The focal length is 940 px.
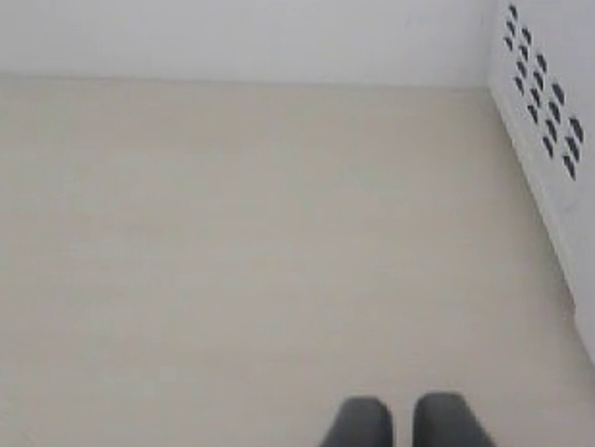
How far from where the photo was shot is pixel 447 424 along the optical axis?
0.104m

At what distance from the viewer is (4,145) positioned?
1.790 feet

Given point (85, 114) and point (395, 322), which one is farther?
point (85, 114)

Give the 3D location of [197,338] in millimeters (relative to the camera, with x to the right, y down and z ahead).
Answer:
(-42, 48, 403)

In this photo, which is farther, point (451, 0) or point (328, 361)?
point (451, 0)

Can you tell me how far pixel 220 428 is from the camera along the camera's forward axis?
1.170 ft

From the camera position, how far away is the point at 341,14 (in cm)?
59.8

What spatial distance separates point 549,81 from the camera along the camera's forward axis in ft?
1.498

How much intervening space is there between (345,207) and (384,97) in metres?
0.149

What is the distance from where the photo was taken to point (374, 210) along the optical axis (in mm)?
499

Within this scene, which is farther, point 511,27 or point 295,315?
point 511,27

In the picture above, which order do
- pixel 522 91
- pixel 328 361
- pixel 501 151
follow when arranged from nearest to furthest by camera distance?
1. pixel 328 361
2. pixel 522 91
3. pixel 501 151

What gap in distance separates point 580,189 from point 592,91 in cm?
4.2

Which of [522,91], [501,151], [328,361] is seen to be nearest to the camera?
[328,361]

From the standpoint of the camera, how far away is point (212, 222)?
0.483 meters

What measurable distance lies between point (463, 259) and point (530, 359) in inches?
3.13

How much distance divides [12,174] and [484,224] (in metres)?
0.248

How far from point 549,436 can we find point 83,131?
1.086ft

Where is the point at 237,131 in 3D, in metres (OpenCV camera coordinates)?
(-0.035, -0.054, 0.574)

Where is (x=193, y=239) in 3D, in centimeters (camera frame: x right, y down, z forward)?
(-5.0, 0.8, 47.0)

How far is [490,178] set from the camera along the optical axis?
53.6cm

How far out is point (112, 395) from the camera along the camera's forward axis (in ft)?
1.218

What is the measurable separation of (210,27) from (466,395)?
12.79 inches
